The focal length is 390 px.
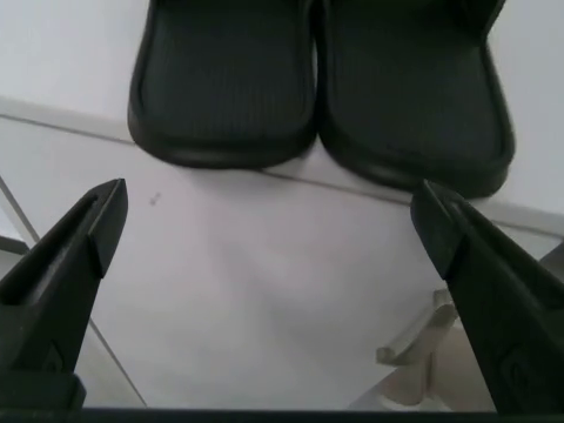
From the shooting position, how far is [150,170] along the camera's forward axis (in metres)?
0.198

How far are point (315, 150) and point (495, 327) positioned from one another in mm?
101

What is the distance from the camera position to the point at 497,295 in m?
0.089

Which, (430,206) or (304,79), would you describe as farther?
(304,79)

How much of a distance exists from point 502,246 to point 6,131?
228 millimetres

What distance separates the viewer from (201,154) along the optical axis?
146 millimetres

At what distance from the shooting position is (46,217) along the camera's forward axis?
0.252 m

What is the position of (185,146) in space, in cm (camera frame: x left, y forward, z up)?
(3.8, 14.6, 2.5)

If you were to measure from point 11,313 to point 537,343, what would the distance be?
10.0 cm

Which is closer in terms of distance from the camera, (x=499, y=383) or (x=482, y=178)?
(x=499, y=383)

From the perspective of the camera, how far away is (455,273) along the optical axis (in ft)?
0.355

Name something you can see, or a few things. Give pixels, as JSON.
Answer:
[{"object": "cabinet door", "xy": [223, 307]}]

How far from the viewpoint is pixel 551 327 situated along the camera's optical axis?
77mm

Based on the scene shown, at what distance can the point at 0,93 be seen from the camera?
17.5 cm

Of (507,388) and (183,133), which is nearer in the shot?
(507,388)

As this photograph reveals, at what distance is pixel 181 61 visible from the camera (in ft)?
0.561

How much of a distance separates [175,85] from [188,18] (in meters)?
0.046

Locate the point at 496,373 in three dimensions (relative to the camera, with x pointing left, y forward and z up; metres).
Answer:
(-0.048, 0.090, -0.036)
